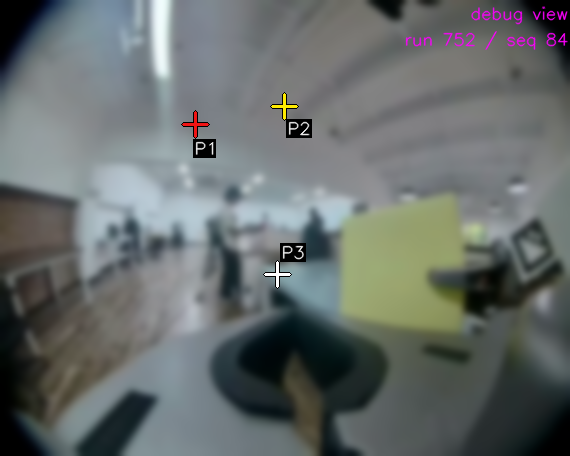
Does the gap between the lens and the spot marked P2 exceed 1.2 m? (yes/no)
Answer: Yes
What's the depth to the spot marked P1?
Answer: 2.25 m
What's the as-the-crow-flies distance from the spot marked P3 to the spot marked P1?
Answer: 3.15 m
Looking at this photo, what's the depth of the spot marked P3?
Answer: 0.93 m
